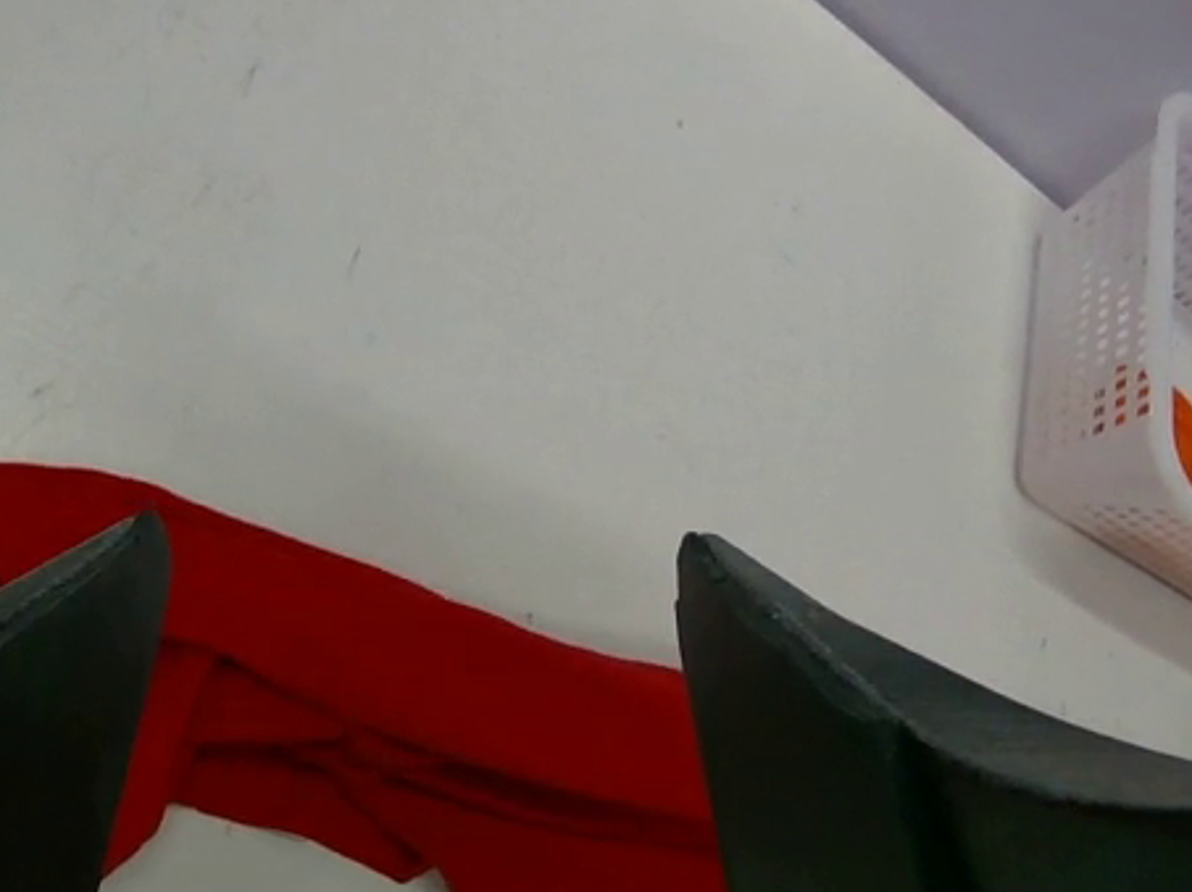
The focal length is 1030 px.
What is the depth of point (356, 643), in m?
0.36
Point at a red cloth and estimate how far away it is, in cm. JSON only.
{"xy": [346, 709], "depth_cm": 35.2}
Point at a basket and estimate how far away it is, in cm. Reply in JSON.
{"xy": [1169, 288], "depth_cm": 52.1}
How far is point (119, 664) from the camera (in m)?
0.13
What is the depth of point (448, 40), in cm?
47.4
